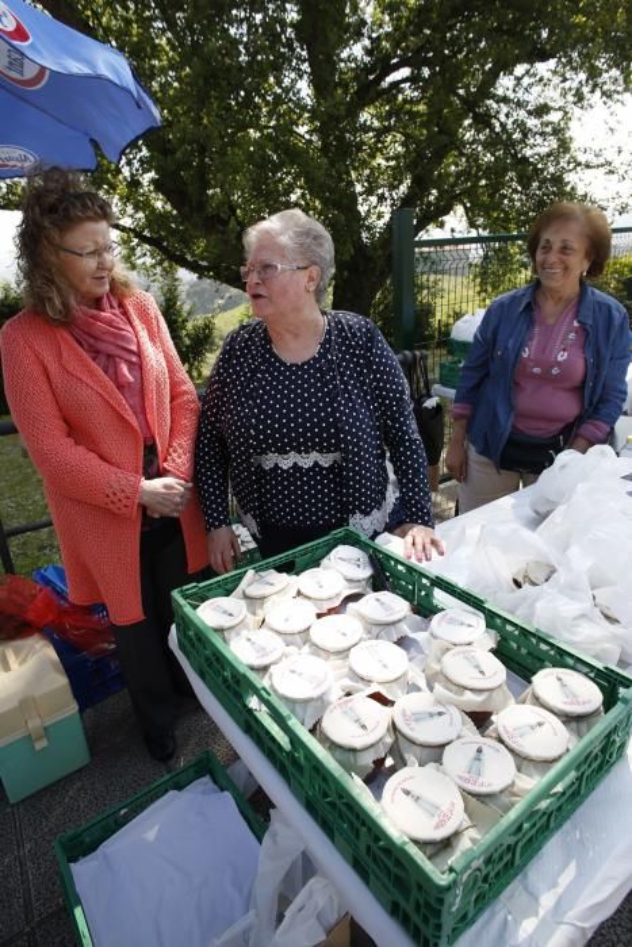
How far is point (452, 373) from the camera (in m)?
3.502
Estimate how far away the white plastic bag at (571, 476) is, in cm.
166.1
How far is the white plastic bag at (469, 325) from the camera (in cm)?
328.3
